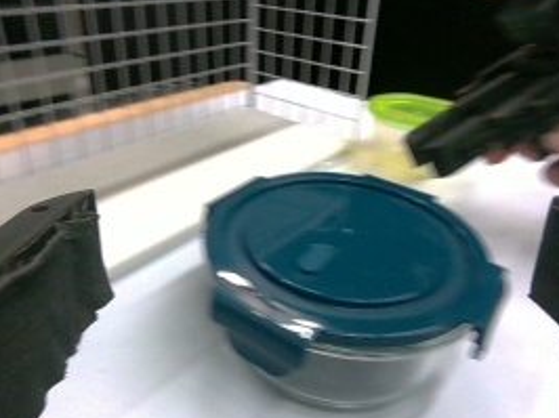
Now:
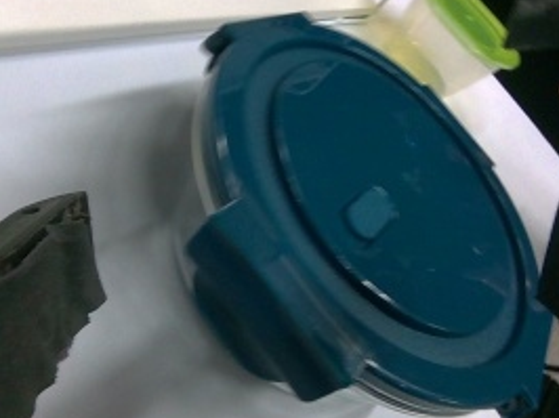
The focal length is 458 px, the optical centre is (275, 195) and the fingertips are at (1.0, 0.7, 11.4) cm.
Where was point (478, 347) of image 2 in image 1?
[429, 302]
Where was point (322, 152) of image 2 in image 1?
[281, 240]
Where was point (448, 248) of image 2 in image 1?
[395, 257]
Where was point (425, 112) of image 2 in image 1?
[366, 189]
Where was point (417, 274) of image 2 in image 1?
[361, 278]
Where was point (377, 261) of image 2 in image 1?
[325, 280]
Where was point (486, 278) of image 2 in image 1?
[428, 264]
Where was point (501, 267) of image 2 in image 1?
[444, 254]
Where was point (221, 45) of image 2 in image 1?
[209, 217]
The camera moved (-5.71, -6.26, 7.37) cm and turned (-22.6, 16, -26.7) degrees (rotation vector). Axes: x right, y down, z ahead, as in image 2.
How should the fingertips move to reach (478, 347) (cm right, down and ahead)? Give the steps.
Match in image 1: (429, 302)
Lens distortion: small
Corrected for the turn = (429, 302) rotated by (22.6, -16, 26.7) degrees = (277, 149)
Disparity in x = 277 - 478 = -201 px
Pixels from centre = 277 - 275 = 2 px
Depth = (focal length * move right - pixels from centre * move ahead) / disparity = (458 * (-5.71) - 2 * 7.37) / (-201) = (-2615.18 - 14.74) / (-201) = -2629.92 / (-201) = 13.1 cm
Right of the camera = (x - centre x) * depth / focal length = (478 - 275) * 13.1 / 458 = 5.8 cm
Down from the camera = (y - centre y) * depth / focal length = (347 - 195) * 13.1 / 458 = 4.3 cm
From the fingertips = (right, down, depth) - fingertips = (5.8, 4.3, 13.1) - (1.0, 0.7, 11.4) = (4.8, 3.6, 1.7) cm
Would closing now pinch that exact spot? no
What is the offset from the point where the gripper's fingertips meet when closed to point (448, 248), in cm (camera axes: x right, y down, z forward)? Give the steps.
Match in image 1: (395, 257)
Lens distortion: small
Corrected for the turn = (395, 257) rotated by (22.6, -16, 26.7) degrees = (270, 97)
Disparity in x = 270 - 448 = -178 px
Pixels from centre = 270 - 275 = -5 px
Depth = (focal length * move right - pixels from centre * move ahead) / disparity = (458 * (-5.71) - (-5) * 7.37) / (-178) = (-2615.18 - (-36.85)) / (-178) = -2578.33 / (-178) = 14.5 cm
Right of the camera = (x - centre x) * depth / focal length = (448 - 275) * 14.5 / 458 = 5.5 cm
Down from the camera = (y - centre y) * depth / focal length = (248 - 195) * 14.5 / 458 = 1.7 cm
From the fingertips = (right, down, depth) - fingertips = (5.5, 1.7, 14.5) - (1.0, 0.7, 11.4) = (4.5, 1.0, 3.1) cm
Would closing now pinch that exact spot? no
